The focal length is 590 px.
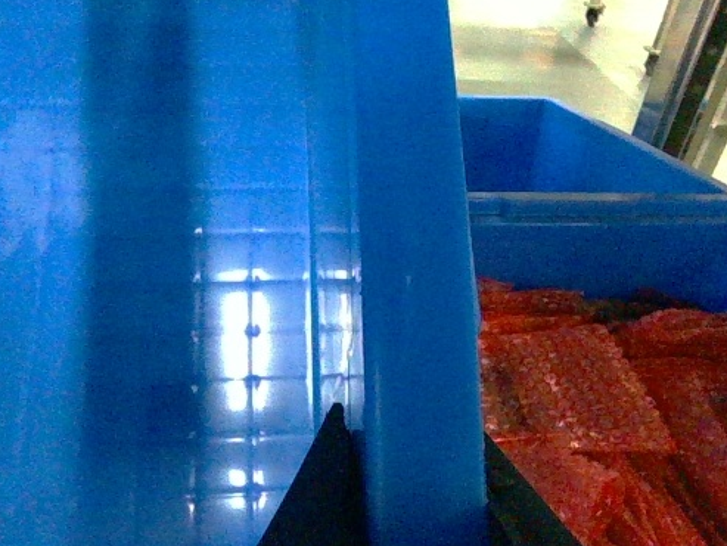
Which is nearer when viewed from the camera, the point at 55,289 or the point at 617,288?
the point at 55,289

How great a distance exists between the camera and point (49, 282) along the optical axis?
0.758 ft

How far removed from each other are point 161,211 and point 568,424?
274mm

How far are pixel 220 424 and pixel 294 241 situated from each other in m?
0.080

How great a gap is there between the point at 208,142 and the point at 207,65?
0.036 meters

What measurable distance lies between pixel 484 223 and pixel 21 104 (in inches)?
13.32

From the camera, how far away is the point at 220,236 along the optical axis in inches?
9.67

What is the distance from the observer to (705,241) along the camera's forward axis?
51.5cm

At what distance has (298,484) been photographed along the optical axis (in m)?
0.075

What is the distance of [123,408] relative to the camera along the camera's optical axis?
22.1 cm

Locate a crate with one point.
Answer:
(578, 247)

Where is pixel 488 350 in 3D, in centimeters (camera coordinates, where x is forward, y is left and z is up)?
(41.8, -8.8, -5.5)

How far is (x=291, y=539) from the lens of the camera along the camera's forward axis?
0.212 feet

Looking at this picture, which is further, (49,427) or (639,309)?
(639,309)

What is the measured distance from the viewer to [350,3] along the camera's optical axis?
0.090 meters

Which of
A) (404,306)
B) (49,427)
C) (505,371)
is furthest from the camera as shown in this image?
(505,371)

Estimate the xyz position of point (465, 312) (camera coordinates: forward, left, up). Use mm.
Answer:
(77, -13, -5)

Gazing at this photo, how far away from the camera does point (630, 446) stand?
0.357 meters
